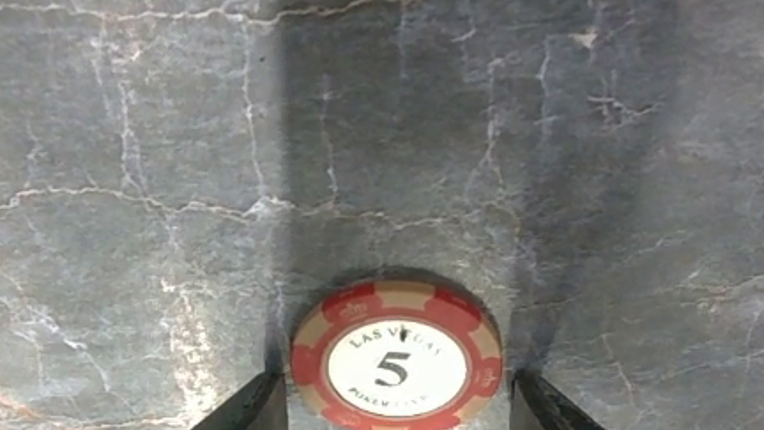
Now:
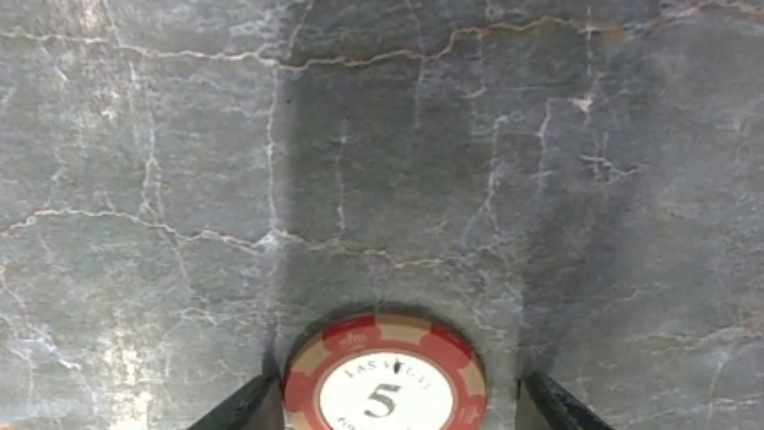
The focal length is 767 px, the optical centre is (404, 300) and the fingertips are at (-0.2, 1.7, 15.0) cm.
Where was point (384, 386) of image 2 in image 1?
[393, 354]
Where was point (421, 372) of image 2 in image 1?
[430, 338]
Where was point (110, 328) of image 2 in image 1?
[109, 306]
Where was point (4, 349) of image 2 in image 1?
[8, 332]
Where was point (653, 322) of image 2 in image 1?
[679, 273]
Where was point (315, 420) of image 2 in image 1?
[326, 392]
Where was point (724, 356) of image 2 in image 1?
[760, 305]
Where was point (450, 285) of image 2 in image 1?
[455, 245]
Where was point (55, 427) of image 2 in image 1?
[70, 406]
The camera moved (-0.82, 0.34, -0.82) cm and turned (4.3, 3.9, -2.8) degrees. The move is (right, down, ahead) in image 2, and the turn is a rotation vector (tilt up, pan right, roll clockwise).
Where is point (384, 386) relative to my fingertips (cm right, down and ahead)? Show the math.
Same point in image 1: (393, 354)
Lens distortion: small
Without the rotation = (393, 354) rotated by (-4.3, -3.9, 2.8) degrees = (336, 411)
Disparity in x = 336 - 384 = -48 px
Pixels from centre = 336 - 404 = -68 px
Depth = (focal length * move right - pixels from centre * move ahead) / disparity = (767 * (-0.82) - (-68) * (-0.82)) / (-48) = (-628.94 - 55.76) / (-48) = -684.7 / (-48) = 14.3 cm
Right of the camera = (x - centre x) * depth / focal length = (384 - 404) * 14.3 / 767 = -0.4 cm
Down from the camera = (y - centre y) * depth / focal length = (386 - 300) * 14.3 / 767 = 1.6 cm
From the fingertips = (right, down, depth) - fingertips = (-0.4, 1.6, 14.3) - (-0.2, 1.7, 15.0) = (-0.2, -0.1, -0.7) cm
If I closed now, would that point be between the fingertips? yes
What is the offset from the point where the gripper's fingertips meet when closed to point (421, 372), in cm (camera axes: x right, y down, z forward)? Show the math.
Same point in image 1: (430, 338)
Lens distortion: small
Without the rotation = (430, 338) rotated by (-4.3, -3.9, 2.8) degrees = (374, 396)
Disparity in x = 374 - 421 = -47 px
Pixels from centre = 374 - 404 = -30 px
Depth = (focal length * move right - pixels from centre * move ahead) / disparity = (767 * (-0.82) - (-30) * (-0.82)) / (-47) = (-628.94 - 24.6) / (-47) = -653.54 / (-47) = 13.9 cm
Right of the camera = (x - centre x) * depth / focal length = (421 - 404) * 13.9 / 767 = 0.3 cm
Down from the camera = (y - centre y) * depth / focal length = (372 - 300) * 13.9 / 767 = 1.3 cm
From the fingertips = (right, down, depth) - fingertips = (0.3, 1.3, 13.9) - (-0.2, 1.7, 15.0) = (0.5, -0.4, -1.1) cm
If I closed now, would that point be between the fingertips? maybe
